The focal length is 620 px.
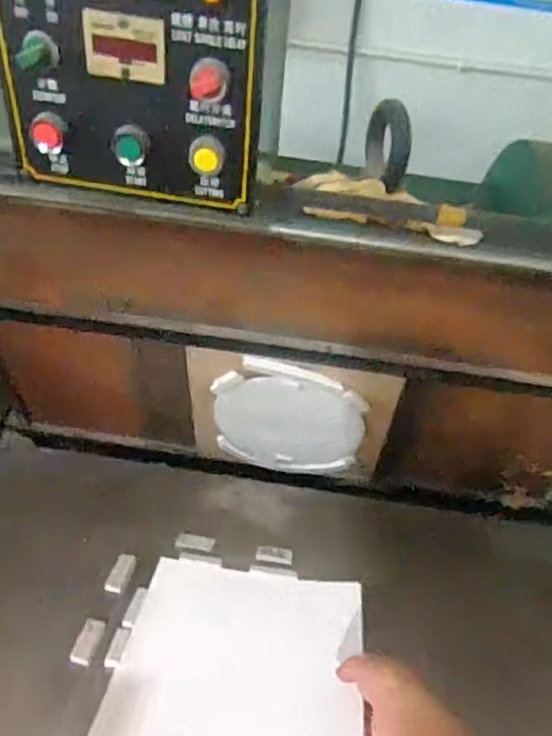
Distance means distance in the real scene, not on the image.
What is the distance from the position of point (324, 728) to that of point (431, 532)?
0.336 metres

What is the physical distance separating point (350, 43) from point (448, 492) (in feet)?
4.557

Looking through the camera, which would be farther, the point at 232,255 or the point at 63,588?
the point at 232,255

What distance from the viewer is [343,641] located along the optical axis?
702 millimetres

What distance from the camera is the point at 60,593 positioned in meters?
0.740

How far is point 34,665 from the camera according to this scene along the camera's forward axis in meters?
0.660

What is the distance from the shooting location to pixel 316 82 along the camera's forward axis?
74.50 inches

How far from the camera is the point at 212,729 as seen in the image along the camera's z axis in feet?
1.966

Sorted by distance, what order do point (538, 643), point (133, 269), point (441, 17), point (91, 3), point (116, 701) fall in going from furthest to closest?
point (441, 17), point (133, 269), point (538, 643), point (116, 701), point (91, 3)

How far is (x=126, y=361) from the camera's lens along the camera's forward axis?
3.533 feet

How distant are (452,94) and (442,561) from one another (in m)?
1.491

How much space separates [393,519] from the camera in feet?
2.921

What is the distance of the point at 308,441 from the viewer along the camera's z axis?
1055 mm

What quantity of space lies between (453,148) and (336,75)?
1.386 ft

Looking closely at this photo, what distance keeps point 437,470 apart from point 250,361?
410 mm

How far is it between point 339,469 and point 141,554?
39.9 centimetres

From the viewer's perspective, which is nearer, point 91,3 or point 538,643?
point 91,3

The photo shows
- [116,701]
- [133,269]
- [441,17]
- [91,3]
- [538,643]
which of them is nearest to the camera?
[91,3]

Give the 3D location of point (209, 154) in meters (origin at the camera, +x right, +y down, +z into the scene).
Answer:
(-0.049, -0.158, 0.464)

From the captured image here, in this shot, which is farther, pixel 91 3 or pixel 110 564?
pixel 110 564

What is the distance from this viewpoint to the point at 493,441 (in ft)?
3.374

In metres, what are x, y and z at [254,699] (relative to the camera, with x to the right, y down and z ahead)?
(-0.021, 0.334, 0.629)

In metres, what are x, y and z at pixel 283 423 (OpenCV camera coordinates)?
(0.013, 0.093, 1.038)
